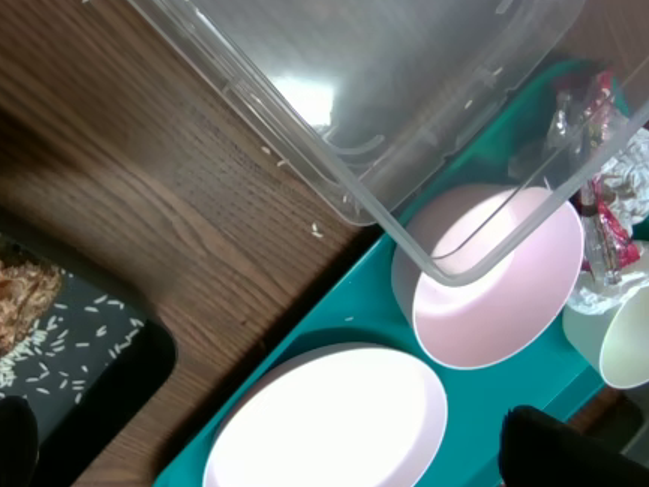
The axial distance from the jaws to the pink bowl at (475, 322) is 20.6 centimetres.
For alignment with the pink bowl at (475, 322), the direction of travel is right.
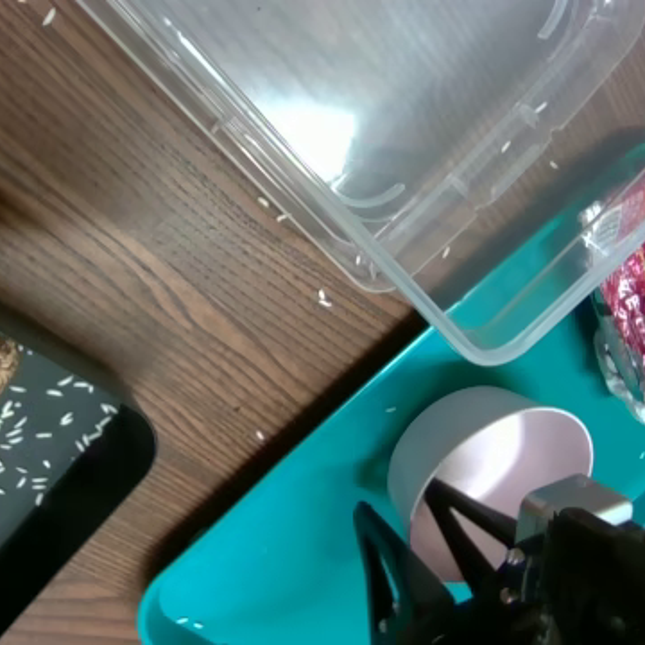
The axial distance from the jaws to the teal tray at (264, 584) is 17.8 centimetres.
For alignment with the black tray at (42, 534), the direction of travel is left.
